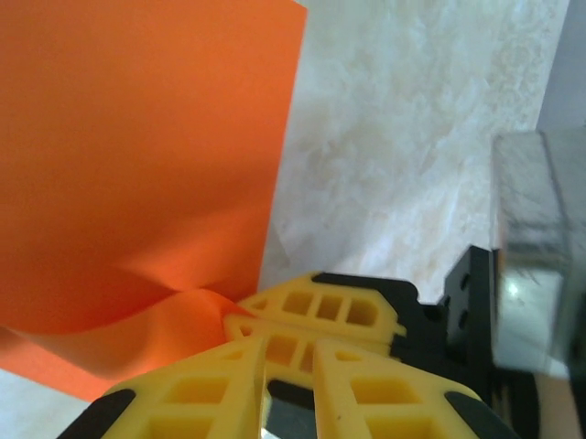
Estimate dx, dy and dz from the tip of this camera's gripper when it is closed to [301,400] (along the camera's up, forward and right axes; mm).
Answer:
(-12, 0, 3)

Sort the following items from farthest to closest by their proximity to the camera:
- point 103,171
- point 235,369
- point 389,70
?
point 389,70 > point 103,171 > point 235,369

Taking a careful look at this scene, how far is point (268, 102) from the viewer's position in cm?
12.7

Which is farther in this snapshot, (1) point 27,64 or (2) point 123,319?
(2) point 123,319

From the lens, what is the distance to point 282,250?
0.513 feet

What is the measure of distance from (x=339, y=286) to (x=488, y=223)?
0.352 m

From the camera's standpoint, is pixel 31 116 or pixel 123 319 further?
pixel 123 319

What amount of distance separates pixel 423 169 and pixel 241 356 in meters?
0.198

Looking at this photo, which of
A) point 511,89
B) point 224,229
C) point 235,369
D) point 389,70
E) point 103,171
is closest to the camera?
point 235,369

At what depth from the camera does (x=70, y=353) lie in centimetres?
9.9

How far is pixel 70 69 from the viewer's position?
82 millimetres

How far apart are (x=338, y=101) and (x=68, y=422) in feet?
0.496

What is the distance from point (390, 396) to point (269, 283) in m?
0.090

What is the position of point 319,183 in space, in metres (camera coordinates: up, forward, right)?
(0.018, 0.162, 0.014)

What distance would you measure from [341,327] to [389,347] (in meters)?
0.015

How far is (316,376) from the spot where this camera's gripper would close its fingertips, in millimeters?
13

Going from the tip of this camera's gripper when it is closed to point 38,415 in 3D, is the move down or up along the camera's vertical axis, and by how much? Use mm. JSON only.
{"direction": "down", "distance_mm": 20}

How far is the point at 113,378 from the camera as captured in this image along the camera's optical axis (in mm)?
108

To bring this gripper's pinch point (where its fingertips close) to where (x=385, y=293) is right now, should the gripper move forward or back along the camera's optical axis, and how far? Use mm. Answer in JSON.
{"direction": "forward", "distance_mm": 20}

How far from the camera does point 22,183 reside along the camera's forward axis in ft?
0.268

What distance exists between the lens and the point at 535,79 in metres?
0.384

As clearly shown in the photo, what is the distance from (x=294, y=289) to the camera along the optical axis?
0.129 m

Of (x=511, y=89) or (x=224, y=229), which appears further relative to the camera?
(x=511, y=89)

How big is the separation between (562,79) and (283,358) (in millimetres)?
617

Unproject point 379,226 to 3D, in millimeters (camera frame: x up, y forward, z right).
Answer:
(-2, 215, 55)

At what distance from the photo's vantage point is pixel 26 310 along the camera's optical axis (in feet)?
0.298

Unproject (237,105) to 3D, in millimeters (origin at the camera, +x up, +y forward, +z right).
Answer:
(38, 118, -16)
